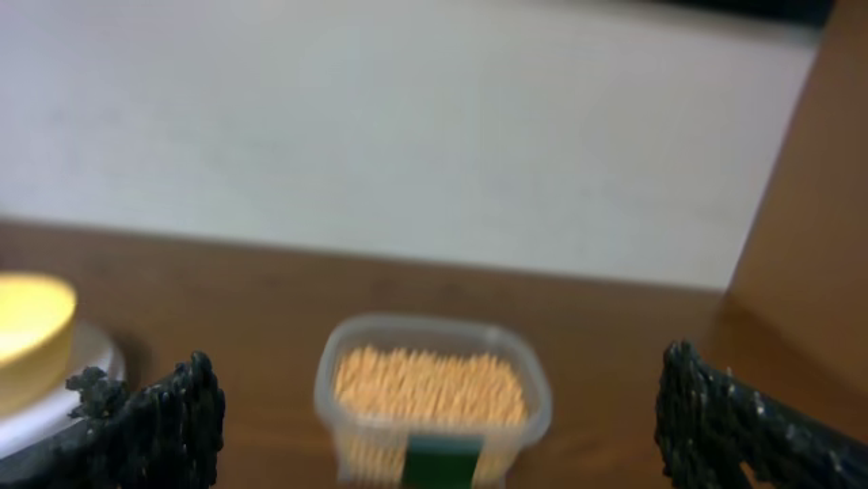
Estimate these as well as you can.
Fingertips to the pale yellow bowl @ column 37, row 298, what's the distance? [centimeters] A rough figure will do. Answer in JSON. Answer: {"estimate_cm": 36}
